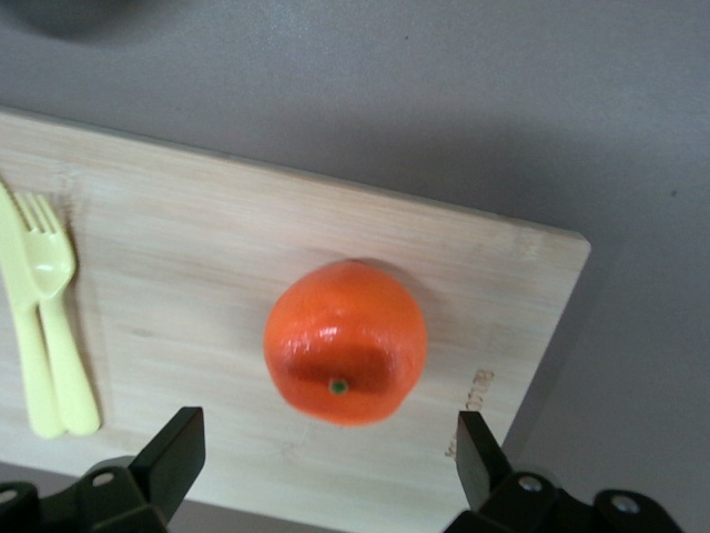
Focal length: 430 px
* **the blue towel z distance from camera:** blue towel not visible
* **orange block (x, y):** no orange block in this image
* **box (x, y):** not found
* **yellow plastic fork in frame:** true
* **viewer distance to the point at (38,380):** 26 centimeters
